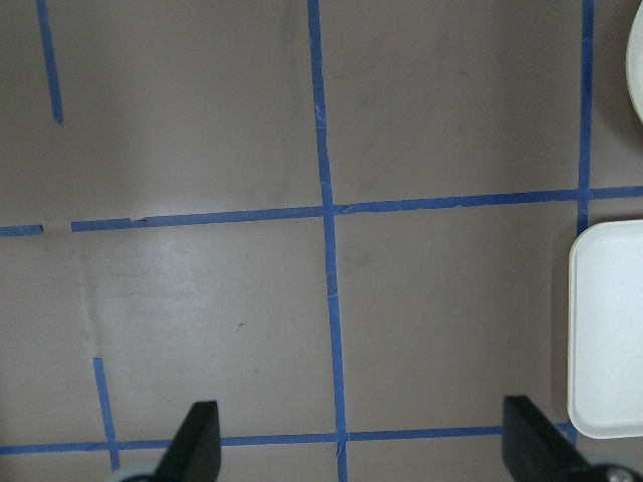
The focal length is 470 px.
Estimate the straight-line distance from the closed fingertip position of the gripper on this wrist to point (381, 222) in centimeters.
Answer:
30.2

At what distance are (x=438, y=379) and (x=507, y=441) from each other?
354 mm

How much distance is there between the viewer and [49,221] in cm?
45.6

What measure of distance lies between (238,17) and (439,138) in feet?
0.692

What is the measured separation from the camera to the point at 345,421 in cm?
49.2

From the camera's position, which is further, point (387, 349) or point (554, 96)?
point (387, 349)

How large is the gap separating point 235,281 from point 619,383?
0.403 m

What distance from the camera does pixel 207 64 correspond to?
1.392ft

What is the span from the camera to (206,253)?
0.460 meters

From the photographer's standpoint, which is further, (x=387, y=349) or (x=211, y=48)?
(x=387, y=349)

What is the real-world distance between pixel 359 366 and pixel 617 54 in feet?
1.237

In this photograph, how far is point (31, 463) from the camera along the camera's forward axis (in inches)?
20.13

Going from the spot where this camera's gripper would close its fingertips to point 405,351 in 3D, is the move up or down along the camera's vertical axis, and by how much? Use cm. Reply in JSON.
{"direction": "down", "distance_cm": 5.5}

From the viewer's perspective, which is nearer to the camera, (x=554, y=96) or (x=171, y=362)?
(x=554, y=96)

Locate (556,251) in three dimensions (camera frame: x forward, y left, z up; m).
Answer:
(0.451, -0.224, -0.010)

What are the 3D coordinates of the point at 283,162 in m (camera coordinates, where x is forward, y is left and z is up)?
(0.440, 0.038, 0.074)

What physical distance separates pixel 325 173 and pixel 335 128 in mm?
43

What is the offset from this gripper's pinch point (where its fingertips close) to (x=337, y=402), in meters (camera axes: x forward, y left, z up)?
(0.328, -0.002, -0.111)

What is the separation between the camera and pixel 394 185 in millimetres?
442

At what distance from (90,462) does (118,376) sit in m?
0.112

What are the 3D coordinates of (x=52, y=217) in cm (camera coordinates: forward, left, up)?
(45.5, 26.5, 2.3)

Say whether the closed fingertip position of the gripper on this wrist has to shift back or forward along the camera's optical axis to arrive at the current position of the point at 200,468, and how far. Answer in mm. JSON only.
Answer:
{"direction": "back", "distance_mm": 36}

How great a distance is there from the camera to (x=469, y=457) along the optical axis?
0.496m

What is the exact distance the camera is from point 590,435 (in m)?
0.481

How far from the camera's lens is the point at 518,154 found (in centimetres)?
43.4
